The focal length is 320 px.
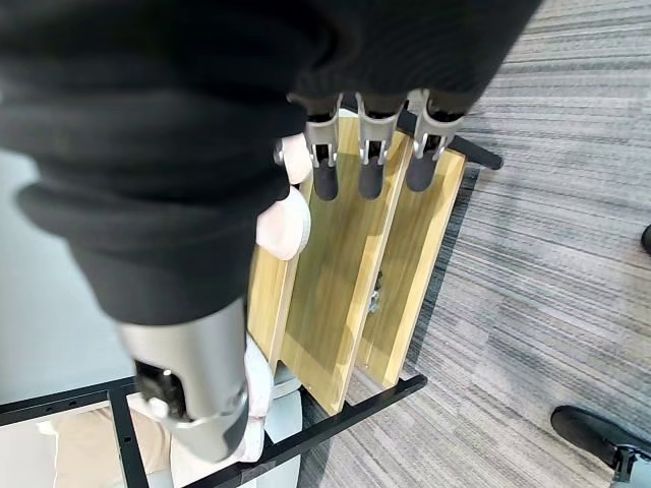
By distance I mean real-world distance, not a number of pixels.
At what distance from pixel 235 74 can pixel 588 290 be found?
2.272 feet

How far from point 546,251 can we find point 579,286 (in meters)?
0.08

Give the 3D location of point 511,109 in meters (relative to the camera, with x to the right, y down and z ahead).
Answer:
(0.386, -0.283, 0.618)

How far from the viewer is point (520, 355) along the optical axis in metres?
0.62

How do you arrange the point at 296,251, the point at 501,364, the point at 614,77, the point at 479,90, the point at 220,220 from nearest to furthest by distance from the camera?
the point at 220,220 < the point at 479,90 < the point at 296,251 < the point at 614,77 < the point at 501,364

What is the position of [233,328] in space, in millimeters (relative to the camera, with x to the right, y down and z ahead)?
(-16, 15, 68)

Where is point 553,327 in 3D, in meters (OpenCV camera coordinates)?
(0.439, 0.129, 0.577)

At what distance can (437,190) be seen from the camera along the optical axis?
0.63 meters

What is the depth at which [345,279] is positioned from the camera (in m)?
0.58

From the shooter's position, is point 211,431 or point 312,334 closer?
point 211,431

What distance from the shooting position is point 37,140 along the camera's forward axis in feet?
0.14

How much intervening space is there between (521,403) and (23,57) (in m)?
0.79

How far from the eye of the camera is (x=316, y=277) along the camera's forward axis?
0.63 metres

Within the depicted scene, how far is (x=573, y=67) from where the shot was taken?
0.54m

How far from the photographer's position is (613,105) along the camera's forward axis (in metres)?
0.51

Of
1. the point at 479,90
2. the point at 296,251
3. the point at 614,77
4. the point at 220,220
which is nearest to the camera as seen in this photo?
the point at 220,220

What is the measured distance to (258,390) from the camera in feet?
1.40

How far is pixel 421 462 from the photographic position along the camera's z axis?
0.78 metres

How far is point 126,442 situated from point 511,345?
69.2 cm

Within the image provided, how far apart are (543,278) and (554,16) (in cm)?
46.4

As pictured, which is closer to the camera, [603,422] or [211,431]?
[211,431]

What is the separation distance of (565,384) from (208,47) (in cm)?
74.4

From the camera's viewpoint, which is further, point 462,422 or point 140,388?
point 462,422
